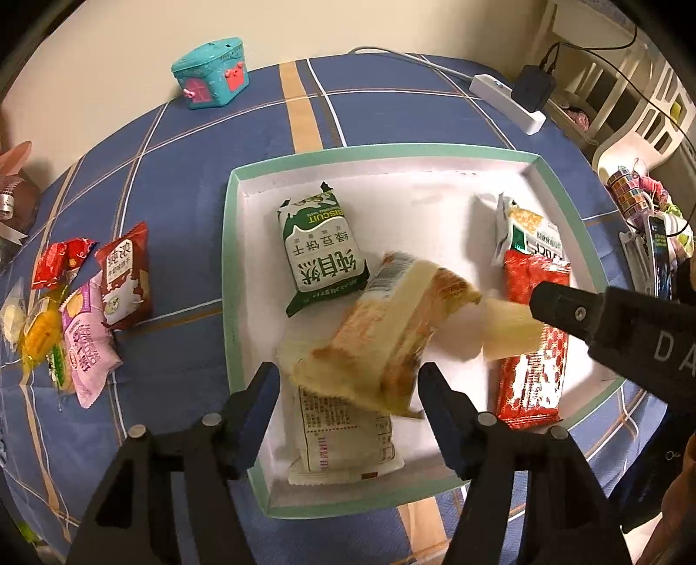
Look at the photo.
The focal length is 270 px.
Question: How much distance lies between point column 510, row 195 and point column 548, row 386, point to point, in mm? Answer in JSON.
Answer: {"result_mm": 168}

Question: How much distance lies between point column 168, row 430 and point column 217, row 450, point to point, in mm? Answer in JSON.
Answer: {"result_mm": 122}

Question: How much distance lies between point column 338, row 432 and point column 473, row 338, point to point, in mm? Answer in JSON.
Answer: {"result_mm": 103}

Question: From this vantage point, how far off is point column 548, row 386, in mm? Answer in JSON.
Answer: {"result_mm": 133}

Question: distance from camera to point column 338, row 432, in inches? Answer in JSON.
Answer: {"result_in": 5}

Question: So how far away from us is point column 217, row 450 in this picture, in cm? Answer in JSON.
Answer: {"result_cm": 6}

